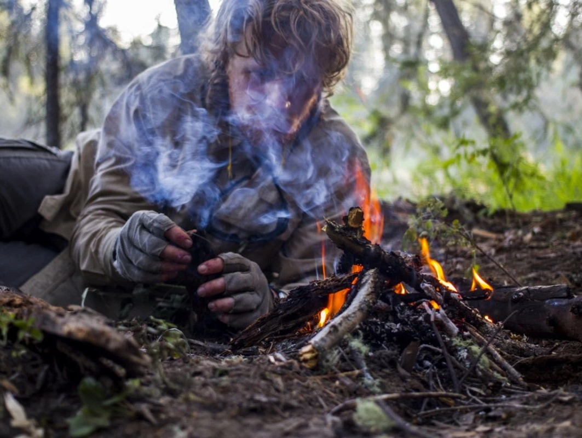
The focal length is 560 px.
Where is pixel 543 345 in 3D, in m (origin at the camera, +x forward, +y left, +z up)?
(2.57, -1.16, -0.58)

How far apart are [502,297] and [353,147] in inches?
52.0

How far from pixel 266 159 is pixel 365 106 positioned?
16.2 ft

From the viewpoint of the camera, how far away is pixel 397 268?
2256 mm

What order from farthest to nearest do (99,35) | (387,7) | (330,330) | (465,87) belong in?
(387,7) → (465,87) → (99,35) → (330,330)

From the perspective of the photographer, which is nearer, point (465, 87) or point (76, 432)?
point (76, 432)

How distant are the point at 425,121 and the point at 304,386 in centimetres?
578

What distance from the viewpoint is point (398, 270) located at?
2258 millimetres

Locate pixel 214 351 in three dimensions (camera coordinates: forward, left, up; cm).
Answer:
(237, 32, -56)

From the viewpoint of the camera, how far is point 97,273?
3148mm

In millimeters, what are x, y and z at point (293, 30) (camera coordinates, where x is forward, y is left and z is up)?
(2830, -11, 954)

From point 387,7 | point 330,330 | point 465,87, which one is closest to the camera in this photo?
point 330,330

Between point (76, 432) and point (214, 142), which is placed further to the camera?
point (214, 142)

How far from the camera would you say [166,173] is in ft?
10.4

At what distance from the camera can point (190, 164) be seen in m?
3.13

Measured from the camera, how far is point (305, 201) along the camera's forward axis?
3291mm

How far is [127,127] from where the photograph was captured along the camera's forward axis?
3.30 meters

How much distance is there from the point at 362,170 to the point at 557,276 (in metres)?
1.40

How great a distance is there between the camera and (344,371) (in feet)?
6.14

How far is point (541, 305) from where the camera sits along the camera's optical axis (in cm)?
237

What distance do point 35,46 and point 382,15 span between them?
13.1ft

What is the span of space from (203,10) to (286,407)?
2.84 meters

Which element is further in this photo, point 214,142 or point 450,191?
point 450,191
